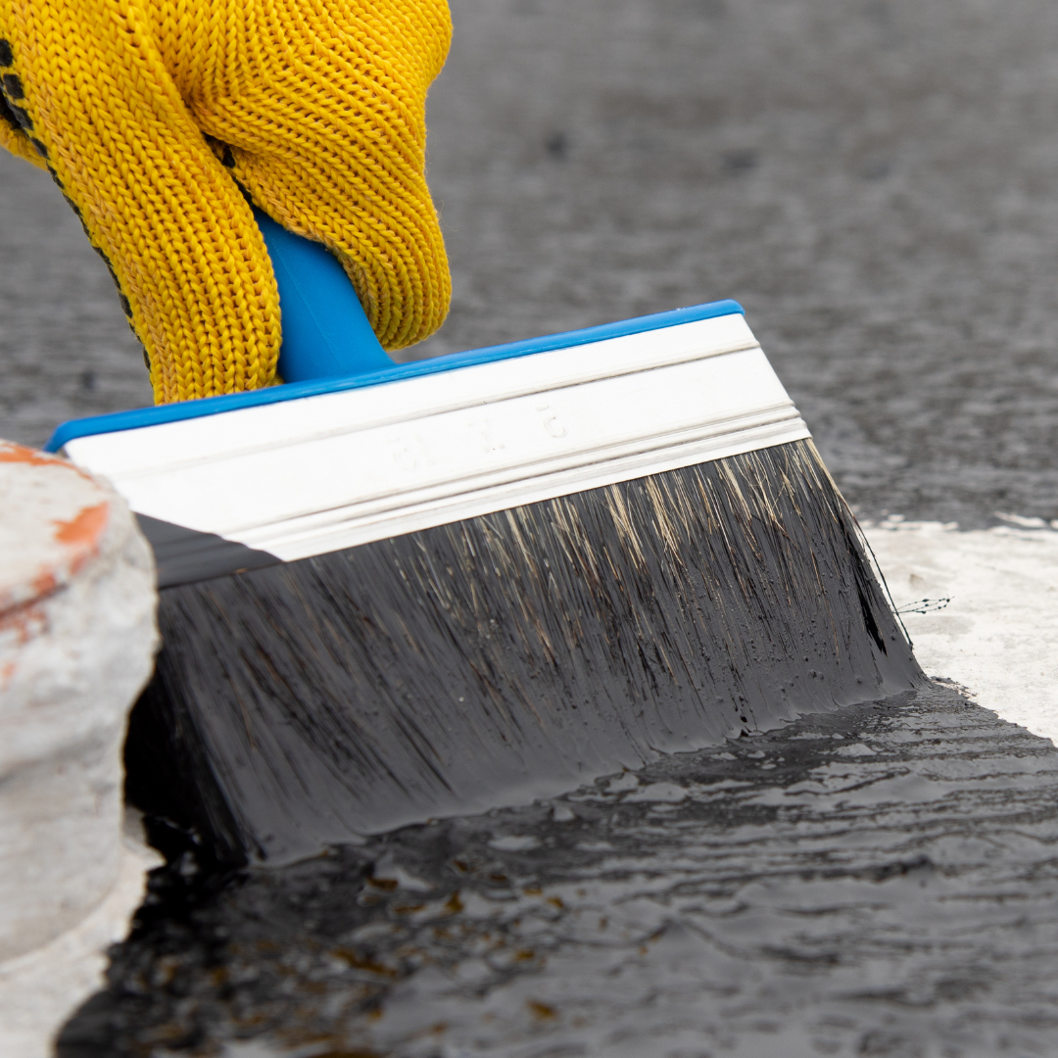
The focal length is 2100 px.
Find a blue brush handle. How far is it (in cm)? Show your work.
Location: (318, 310)
Opposite edges: (255, 207), (348, 375)
Apparent span = sqrt((348 - 255)^2 + (375 - 207)^2) = 192 px
Real span ≈ 4.0 cm
Distance = focal length * real span / apparent span = 2100 * 4.0 / 192 = 43.8 cm
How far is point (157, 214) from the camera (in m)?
0.413
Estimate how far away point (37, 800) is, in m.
0.336
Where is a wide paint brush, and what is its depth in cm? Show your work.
Location: (474, 572)
Opposite edges: (163, 610), (855, 528)
Apparent span = sqrt((855 - 163)^2 + (610 - 528)^2) = 697 px
Real span ≈ 13.5 cm
Distance = focal length * real span / apparent span = 2100 * 13.5 / 697 = 40.7 cm
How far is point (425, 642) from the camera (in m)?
0.396
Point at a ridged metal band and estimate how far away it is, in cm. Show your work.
Location: (452, 441)
Opposite edges: (76, 462), (780, 383)
Apparent span = sqrt((780 - 76)^2 + (462 - 383)^2) = 708 px
Real span ≈ 13.9 cm
Distance = focal length * real span / apparent span = 2100 * 13.9 / 708 = 41.2 cm
